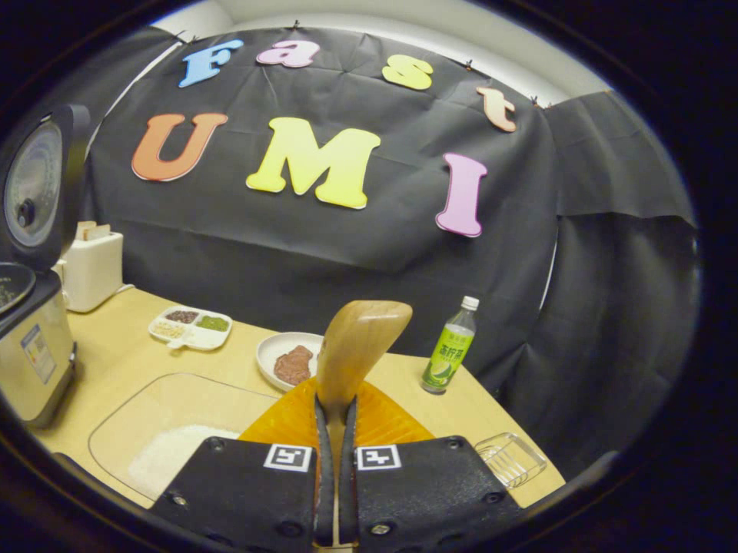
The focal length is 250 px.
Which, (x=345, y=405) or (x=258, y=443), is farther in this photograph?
(x=345, y=405)

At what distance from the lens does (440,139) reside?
71.2cm

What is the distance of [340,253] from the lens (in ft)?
2.30

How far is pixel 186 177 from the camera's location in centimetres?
52.1

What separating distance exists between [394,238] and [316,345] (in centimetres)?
41.7

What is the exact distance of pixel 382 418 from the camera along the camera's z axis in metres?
0.09

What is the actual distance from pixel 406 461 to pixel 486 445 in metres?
0.37

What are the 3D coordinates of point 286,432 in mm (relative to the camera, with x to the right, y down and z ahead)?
(-29, 68, 73)

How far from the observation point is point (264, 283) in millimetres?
660

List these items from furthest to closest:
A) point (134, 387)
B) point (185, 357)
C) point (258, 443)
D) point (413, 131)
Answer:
point (413, 131), point (185, 357), point (134, 387), point (258, 443)

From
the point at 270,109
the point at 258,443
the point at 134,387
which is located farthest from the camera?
the point at 270,109

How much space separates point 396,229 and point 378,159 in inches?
10.15

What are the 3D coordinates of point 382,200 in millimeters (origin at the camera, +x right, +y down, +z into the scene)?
(46, -257, 707)

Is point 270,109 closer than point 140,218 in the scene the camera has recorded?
No

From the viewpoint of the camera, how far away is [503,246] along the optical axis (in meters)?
0.78

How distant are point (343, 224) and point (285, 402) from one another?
64.4 cm

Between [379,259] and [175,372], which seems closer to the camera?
[175,372]

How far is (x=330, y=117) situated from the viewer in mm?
635

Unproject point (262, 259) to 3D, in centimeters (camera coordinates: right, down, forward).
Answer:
(-29.6, -5.4, 64.7)

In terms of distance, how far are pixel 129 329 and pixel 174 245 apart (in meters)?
0.35

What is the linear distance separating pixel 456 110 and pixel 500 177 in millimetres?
336

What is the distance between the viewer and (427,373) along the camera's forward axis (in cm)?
44.2

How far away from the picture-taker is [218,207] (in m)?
0.58
